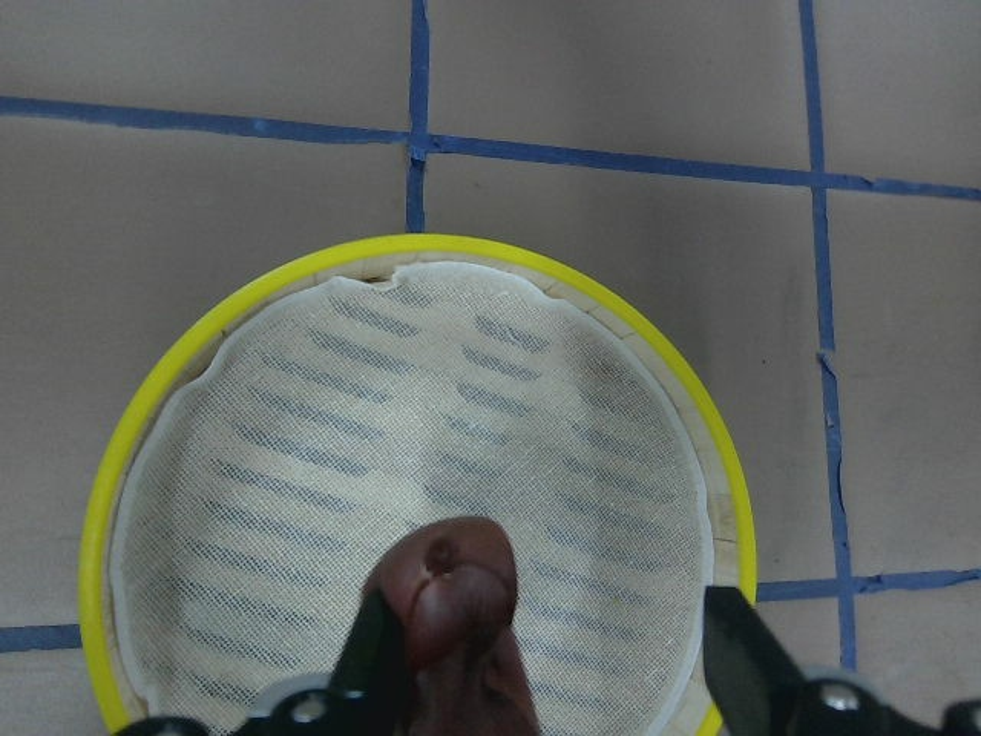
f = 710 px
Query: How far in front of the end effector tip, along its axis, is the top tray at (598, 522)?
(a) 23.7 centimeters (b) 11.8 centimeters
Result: (b) 11.8 centimeters
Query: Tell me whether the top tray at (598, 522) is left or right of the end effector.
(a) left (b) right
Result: (b) right
